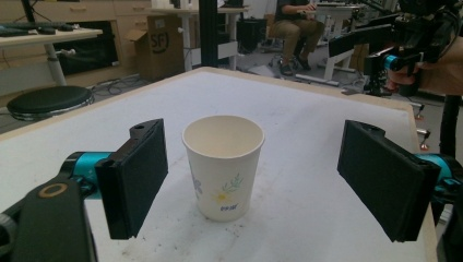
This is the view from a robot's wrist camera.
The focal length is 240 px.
In real life, the cup is about 0.099 m long.
